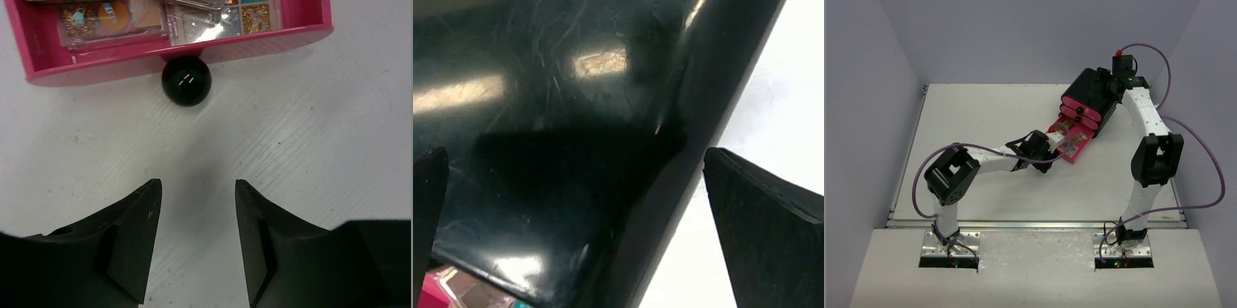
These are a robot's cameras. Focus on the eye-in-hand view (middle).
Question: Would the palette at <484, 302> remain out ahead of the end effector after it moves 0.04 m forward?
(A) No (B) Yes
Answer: (A)

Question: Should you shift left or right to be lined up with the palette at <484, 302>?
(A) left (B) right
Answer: (A)

